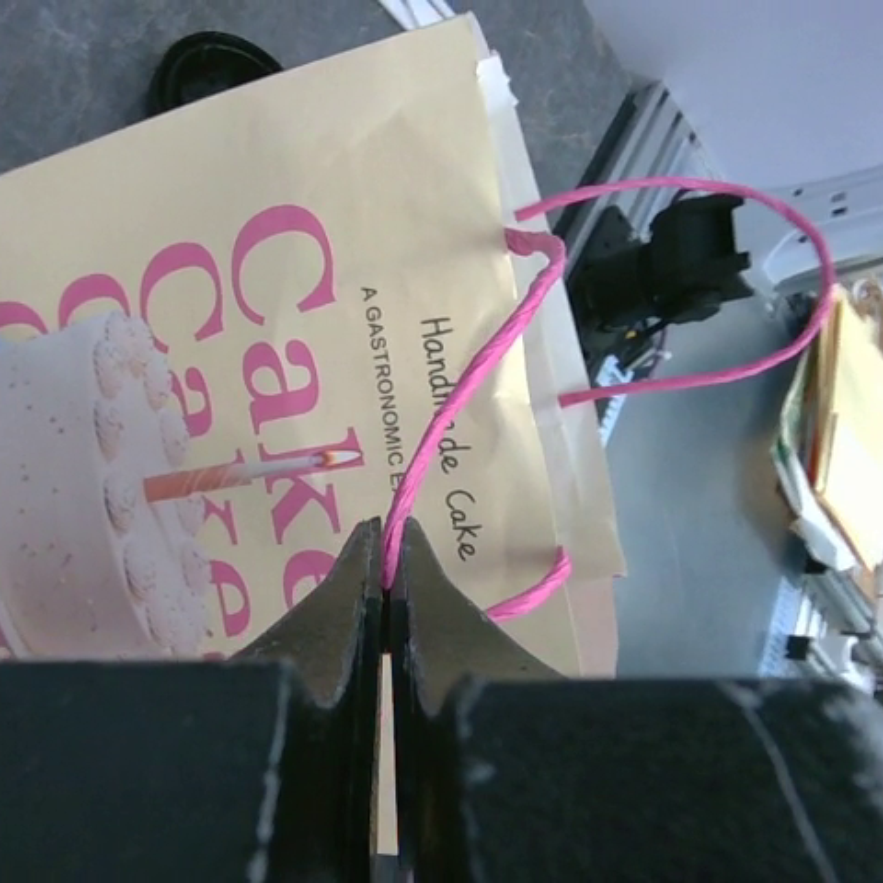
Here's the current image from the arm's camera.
(1) Robot, how far forward along the gripper's axis is the black lid from your fingertips?
Solution: 34.8 cm
(2) With a tolerance of 4.7 cm, is the gripper pointed at the black lid?
Solution: no
